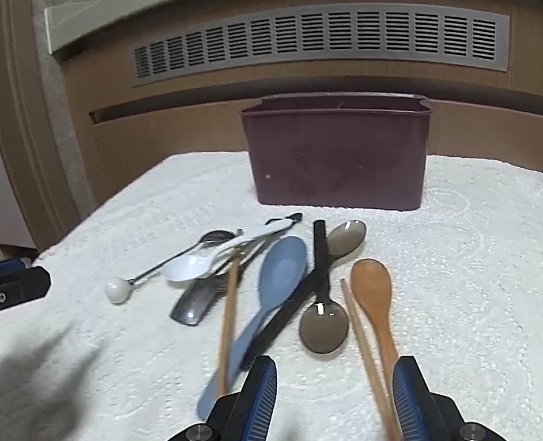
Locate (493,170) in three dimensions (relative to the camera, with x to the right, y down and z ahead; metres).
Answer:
(0.284, -0.076, 0.396)

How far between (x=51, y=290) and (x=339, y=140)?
328mm

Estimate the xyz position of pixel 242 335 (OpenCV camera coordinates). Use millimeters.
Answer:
(-20, 73, 220)

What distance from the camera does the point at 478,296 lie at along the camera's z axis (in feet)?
0.734

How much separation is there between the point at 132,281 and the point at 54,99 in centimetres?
56.3

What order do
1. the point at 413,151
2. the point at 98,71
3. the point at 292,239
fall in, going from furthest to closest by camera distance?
the point at 98,71 → the point at 413,151 → the point at 292,239

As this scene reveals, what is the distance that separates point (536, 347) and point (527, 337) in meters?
0.010

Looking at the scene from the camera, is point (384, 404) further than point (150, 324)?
No

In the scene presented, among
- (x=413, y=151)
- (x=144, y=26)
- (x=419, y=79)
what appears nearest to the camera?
(x=413, y=151)

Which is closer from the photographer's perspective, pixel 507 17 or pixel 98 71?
pixel 507 17

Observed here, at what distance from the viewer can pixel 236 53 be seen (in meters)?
0.491

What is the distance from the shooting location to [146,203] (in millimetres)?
449

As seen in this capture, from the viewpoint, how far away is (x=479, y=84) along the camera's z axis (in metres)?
0.383

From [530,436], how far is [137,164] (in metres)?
0.711

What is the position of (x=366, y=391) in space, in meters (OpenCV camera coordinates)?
(0.052, 0.096, 0.177)

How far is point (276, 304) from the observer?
9.74 inches

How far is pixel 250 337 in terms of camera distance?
0.717ft

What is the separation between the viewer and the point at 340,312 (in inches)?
8.75

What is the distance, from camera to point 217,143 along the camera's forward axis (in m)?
0.579

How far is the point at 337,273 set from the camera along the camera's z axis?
273mm

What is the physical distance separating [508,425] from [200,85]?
571 mm

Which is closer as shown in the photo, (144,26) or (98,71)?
(144,26)

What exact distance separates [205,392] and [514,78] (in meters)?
0.487
